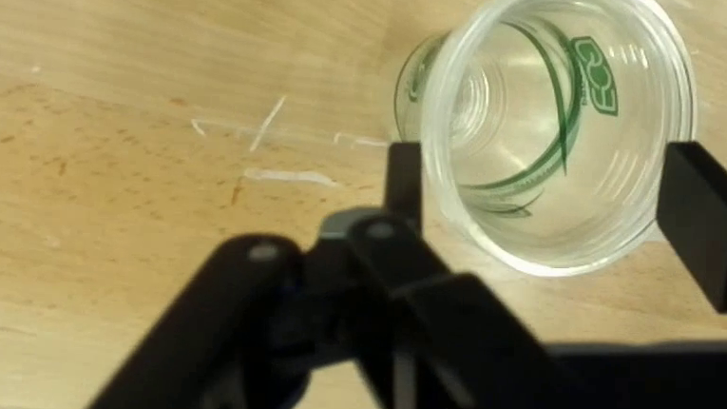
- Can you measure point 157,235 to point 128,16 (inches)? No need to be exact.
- They're about 4 inches apart.
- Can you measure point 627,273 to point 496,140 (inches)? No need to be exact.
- They're about 5 inches apart.
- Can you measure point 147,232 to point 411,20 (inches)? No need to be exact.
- They're about 6 inches apart.
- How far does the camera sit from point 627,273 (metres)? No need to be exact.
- Somewhere near 0.38 metres.
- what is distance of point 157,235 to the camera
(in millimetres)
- The depth is 303 millimetres.
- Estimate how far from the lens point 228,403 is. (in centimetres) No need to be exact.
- 9 centimetres from the camera.
